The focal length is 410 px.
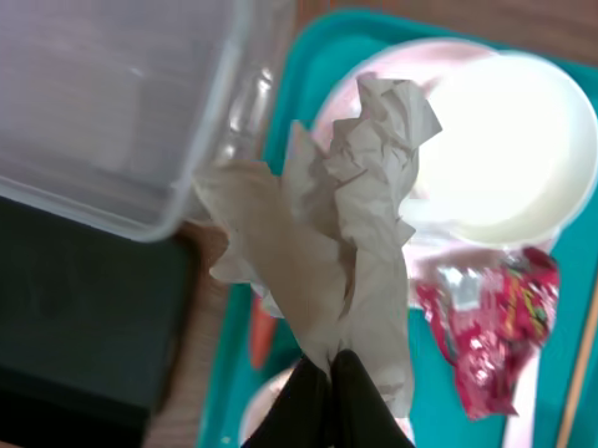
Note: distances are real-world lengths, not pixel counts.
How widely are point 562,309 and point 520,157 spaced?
5.08 inches

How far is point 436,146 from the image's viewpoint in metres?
0.254

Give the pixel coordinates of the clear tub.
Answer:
(80,101)

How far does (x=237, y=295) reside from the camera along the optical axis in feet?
1.026

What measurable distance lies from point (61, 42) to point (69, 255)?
0.162 m

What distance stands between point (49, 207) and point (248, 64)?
0.532 feet

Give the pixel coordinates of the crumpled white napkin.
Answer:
(349, 213)

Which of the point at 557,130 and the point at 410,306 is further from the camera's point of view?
the point at 410,306

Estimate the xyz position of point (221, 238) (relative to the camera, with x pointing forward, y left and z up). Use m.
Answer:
(0.323, 0.060, -0.011)

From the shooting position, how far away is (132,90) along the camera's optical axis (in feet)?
1.023

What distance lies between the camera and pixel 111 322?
0.336 m

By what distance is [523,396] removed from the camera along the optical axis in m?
0.298

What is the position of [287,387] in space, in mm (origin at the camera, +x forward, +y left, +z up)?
(73, 2, -30)

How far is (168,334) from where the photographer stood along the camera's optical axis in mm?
333

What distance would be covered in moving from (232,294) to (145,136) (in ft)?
0.446

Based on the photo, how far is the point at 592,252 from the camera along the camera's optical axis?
0.287 meters

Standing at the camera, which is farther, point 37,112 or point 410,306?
point 37,112

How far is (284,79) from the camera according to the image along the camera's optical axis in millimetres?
289
